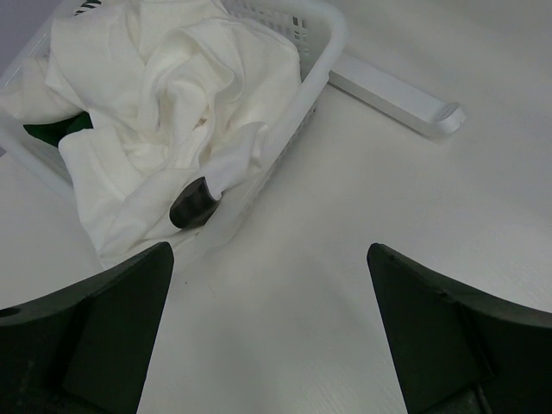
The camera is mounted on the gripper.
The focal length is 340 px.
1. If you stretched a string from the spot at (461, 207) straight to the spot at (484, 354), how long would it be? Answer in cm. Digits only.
26.4
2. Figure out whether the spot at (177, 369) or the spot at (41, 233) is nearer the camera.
spot at (177, 369)
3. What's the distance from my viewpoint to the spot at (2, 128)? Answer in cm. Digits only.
36.1
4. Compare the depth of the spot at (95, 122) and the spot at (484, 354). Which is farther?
spot at (95, 122)
